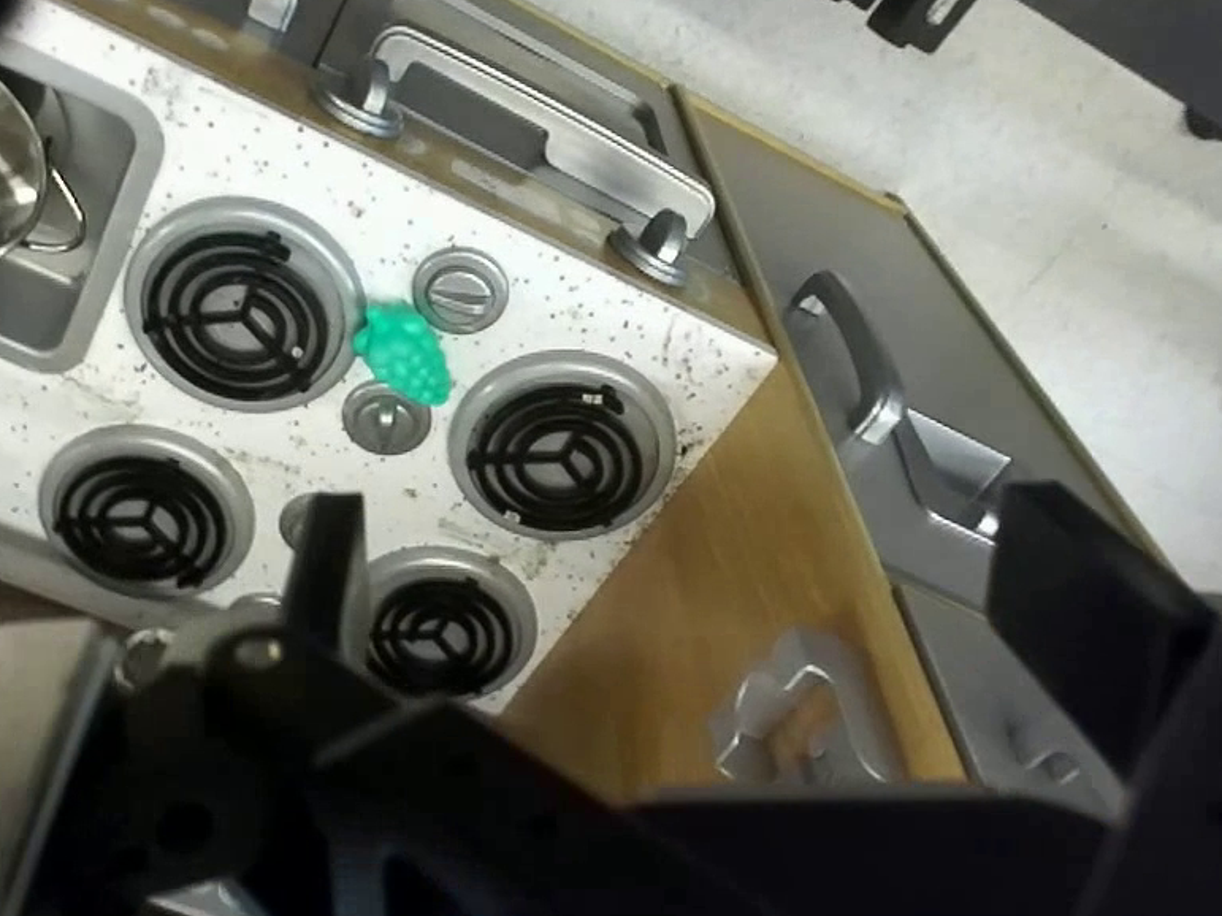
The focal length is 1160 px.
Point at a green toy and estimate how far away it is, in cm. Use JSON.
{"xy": [404, 354], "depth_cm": 62.5}
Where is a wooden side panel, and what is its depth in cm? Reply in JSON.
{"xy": [720, 552], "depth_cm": 64.0}
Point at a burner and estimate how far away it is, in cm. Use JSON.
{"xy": [241, 322], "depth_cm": 65.4}
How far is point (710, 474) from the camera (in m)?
0.679
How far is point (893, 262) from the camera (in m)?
0.996
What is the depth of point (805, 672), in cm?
50.3
